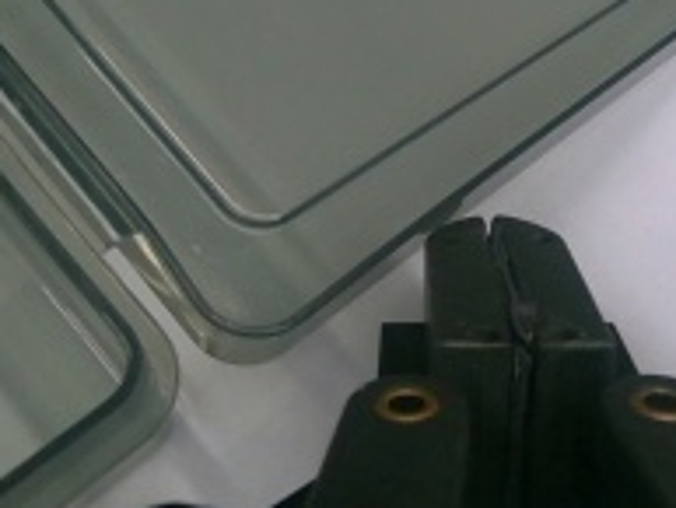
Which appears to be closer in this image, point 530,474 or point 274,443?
point 530,474

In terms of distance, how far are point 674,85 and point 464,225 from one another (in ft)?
0.183

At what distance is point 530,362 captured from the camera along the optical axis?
0.078 meters

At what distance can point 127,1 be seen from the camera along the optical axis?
130 mm

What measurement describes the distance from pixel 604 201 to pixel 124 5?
87mm

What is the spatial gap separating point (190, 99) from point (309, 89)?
1.9 cm

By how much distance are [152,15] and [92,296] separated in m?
0.048

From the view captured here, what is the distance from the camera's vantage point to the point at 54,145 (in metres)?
0.122

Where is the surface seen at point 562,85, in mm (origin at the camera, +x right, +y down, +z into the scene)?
(41, -31, 134)

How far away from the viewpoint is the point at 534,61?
0.444 ft

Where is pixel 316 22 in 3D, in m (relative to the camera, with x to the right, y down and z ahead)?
(-0.003, -0.041, 0.133)

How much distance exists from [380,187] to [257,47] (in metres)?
0.032

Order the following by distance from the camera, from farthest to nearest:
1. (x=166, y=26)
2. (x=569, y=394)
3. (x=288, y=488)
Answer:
(x=166, y=26) → (x=288, y=488) → (x=569, y=394)

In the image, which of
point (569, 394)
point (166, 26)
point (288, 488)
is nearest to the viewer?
point (569, 394)

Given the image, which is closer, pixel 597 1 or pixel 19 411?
pixel 19 411

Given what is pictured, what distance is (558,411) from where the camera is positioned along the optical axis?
78 millimetres

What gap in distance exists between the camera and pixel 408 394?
0.242ft

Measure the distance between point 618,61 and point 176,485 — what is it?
0.105 meters

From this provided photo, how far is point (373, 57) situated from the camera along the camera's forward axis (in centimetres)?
13.2

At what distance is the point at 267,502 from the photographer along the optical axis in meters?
0.108

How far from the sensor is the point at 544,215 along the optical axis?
0.413 ft

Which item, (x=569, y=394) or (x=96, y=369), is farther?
(x=96, y=369)

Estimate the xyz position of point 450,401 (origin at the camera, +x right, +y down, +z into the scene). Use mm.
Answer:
(11, 14, 72)
